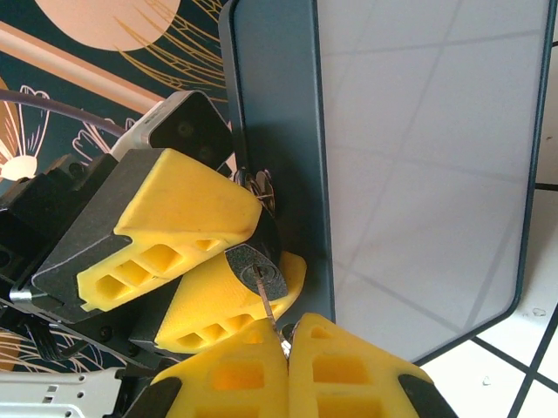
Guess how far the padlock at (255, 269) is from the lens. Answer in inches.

4.3

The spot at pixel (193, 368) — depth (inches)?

2.6

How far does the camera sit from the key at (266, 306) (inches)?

4.7

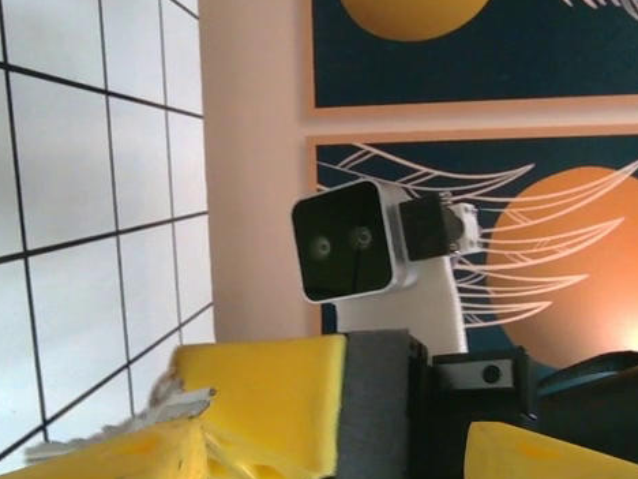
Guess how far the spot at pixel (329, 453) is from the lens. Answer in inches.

4.6

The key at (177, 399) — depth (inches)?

4.6

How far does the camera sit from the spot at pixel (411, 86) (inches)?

23.9

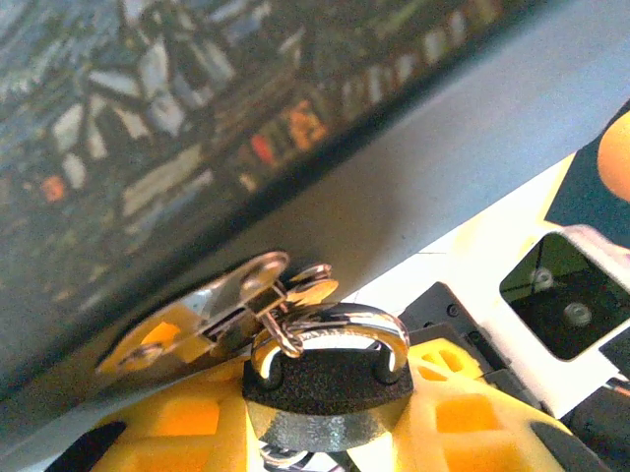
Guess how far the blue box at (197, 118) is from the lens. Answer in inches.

1.6

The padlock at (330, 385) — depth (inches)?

2.7

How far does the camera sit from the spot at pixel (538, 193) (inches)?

26.4

